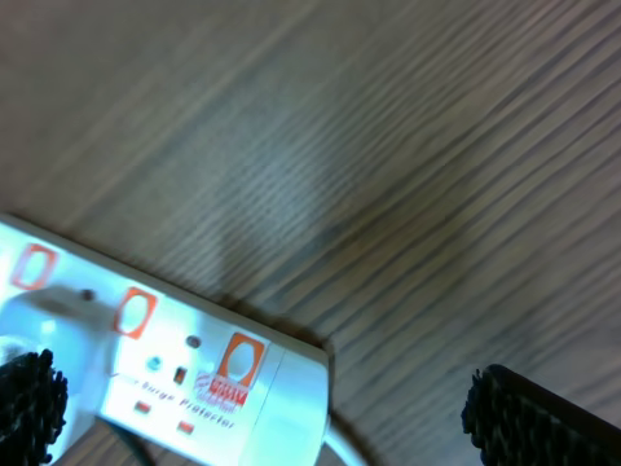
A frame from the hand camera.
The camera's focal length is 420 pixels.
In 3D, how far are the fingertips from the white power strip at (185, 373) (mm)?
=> 108 mm
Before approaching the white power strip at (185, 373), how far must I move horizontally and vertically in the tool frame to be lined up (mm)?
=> left 41 mm / down 67 mm
